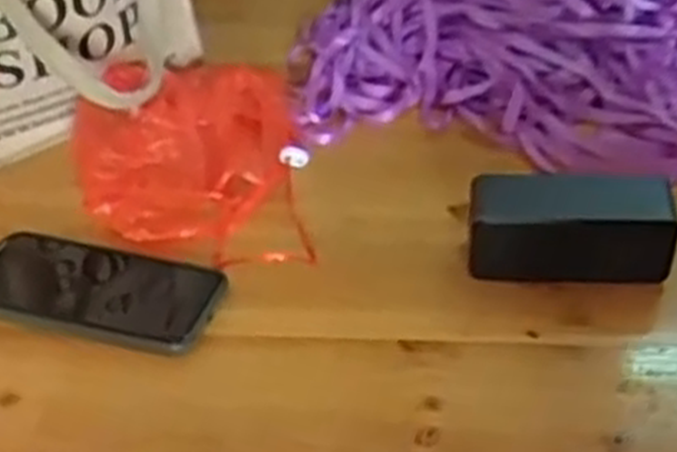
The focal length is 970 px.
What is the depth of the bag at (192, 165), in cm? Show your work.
Endpoints: (76, 171), (292, 171)
Physical size ~ 15.6 cm
Apparent size = 292 - 76 = 216 px
Depth = focal length * physical size / apparent size = 970 * 15.6 / 216 = 70.1 cm
